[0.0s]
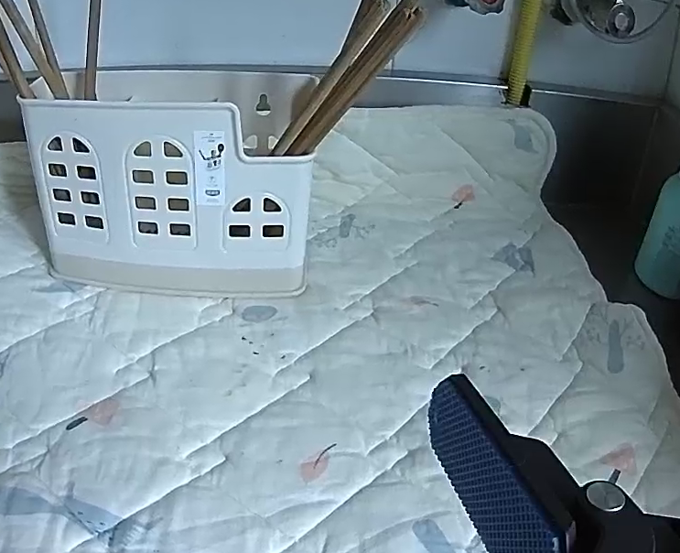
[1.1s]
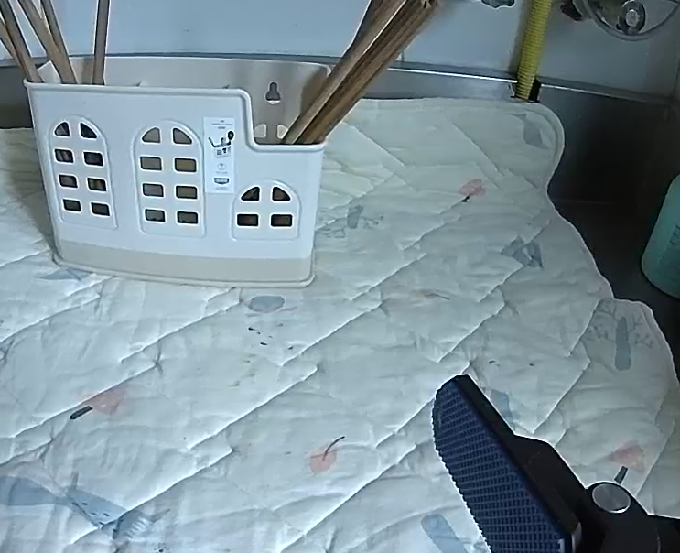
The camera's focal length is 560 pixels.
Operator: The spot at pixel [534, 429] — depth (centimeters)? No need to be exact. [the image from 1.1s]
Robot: 31
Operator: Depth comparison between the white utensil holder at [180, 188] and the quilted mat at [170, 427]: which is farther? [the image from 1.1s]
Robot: white utensil holder
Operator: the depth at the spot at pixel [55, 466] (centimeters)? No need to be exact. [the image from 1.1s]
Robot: 25
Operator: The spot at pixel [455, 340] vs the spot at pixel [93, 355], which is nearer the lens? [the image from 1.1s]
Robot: spot at pixel [93, 355]
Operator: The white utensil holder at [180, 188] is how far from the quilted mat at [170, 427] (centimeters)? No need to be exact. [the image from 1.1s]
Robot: 15
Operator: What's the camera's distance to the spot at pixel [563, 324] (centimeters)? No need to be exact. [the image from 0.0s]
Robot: 39
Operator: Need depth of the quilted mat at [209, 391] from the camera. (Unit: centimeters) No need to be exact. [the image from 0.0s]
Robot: 32
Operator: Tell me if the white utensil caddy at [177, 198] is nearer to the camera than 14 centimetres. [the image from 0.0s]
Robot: no
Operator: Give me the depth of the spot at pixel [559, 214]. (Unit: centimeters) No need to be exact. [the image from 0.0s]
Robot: 55
